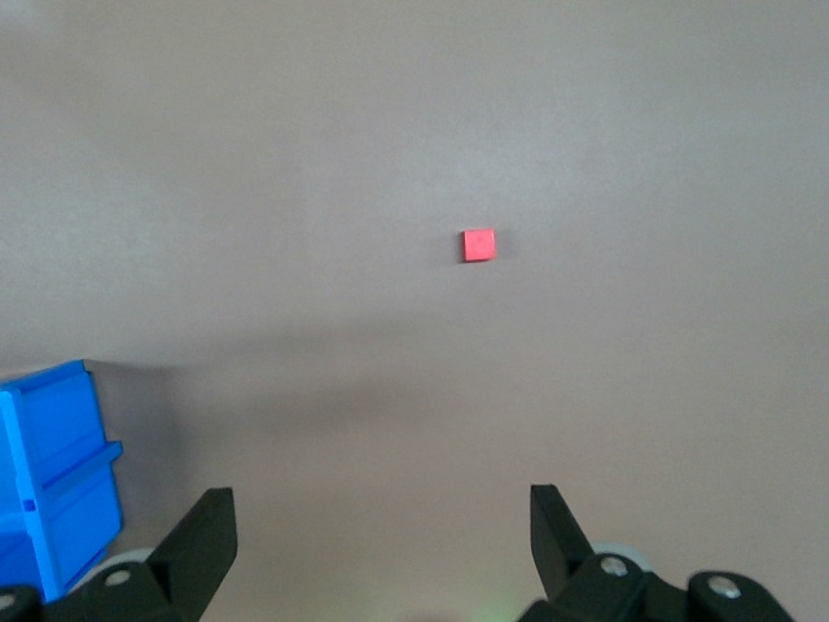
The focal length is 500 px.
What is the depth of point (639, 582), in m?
0.100
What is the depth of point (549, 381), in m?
0.648
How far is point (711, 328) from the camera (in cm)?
63.5
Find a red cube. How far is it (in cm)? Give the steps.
Location: (478, 244)
Edges: (460, 245), (496, 245)
Span in the image = 496 - 460 = 36 px
Physical span ≈ 4.3 cm
Distance from the camera = focal length × physical span / span in the image = 500 × 4.3 / 36 = 59.7 cm
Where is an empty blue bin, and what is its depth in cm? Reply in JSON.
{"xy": [60, 454], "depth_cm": 57.6}
